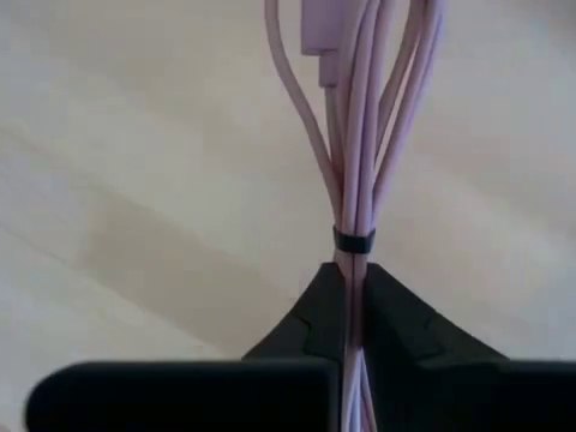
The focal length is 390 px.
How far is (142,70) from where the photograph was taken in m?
0.19

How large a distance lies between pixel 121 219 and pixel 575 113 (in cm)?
22.6

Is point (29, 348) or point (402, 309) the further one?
point (29, 348)

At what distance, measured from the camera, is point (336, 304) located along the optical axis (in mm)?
79

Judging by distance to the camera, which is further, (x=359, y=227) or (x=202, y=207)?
(x=202, y=207)

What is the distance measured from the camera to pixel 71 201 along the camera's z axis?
0.654 feet

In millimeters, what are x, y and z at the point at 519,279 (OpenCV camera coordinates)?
(115, 31, 185)

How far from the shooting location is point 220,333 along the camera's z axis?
0.652ft

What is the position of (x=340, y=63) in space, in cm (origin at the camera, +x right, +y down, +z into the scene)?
(1.3, -3.8, 9.5)

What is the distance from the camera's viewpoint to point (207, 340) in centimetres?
20.0

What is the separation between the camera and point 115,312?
202 mm

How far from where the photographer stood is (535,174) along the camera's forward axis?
180mm

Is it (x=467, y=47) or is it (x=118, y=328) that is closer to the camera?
(x=467, y=47)

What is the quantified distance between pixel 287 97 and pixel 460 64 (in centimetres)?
8.4

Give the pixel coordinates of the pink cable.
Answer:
(348,133)

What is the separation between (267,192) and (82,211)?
0.09 meters

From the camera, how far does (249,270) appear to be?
19.5 centimetres

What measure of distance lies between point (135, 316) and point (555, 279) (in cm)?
21.1
